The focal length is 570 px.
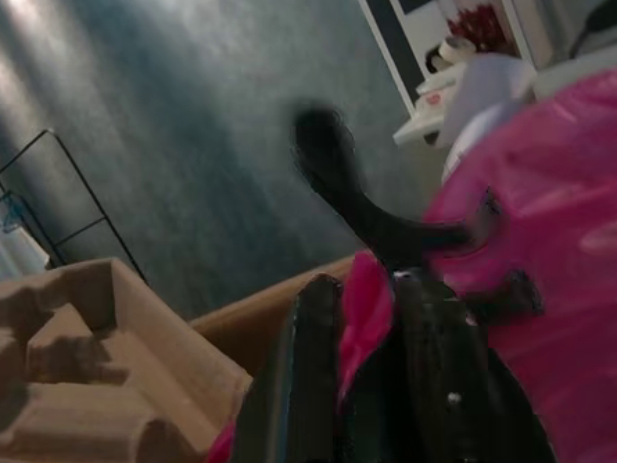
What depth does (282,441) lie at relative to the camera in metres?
0.07

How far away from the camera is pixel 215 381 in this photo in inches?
11.61

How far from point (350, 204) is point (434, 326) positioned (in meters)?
0.04

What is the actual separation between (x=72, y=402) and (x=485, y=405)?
10.39 inches

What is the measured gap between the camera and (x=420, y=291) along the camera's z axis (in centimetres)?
9.5

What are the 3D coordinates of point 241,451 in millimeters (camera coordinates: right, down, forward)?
(-8, 27, 71)

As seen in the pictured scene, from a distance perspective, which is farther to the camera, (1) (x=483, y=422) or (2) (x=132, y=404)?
(2) (x=132, y=404)

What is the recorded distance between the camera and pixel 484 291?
0.11m

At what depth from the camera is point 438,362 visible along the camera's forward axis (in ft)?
0.26

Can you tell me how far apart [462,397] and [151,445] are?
0.738 feet

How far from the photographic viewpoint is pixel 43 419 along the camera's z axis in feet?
0.91

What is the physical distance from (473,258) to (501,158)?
2.5 cm

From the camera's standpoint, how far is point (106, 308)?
16.27 inches

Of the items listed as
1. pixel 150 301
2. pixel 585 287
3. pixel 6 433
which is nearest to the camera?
pixel 585 287

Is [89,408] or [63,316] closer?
[89,408]

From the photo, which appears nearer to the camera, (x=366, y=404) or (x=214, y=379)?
(x=366, y=404)

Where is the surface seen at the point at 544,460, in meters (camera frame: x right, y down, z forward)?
(0.028, 0.027, 0.067)

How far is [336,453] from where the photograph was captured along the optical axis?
2.62 inches

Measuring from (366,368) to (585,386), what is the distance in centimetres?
4.0

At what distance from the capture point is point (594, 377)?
9.9 centimetres

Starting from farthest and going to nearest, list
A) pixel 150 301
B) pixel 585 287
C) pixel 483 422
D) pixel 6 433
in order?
pixel 150 301, pixel 6 433, pixel 585 287, pixel 483 422

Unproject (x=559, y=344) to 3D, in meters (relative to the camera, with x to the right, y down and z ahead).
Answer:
(0.046, 0.021, 0.103)

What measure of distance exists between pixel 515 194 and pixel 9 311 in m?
0.34
